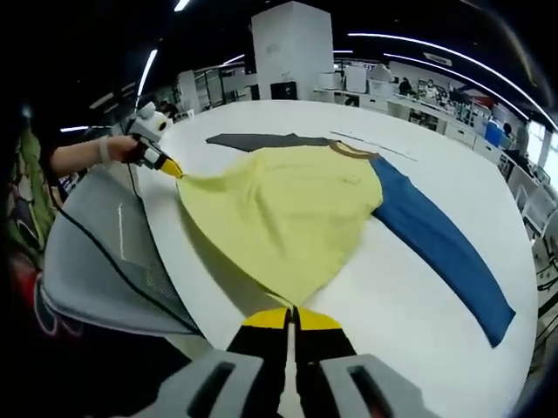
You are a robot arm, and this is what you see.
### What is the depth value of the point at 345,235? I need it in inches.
8.9 in

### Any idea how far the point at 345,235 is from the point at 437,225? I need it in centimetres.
16.3 cm

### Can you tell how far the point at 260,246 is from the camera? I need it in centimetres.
22.0 cm

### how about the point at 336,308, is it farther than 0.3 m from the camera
no

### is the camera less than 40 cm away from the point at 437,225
yes

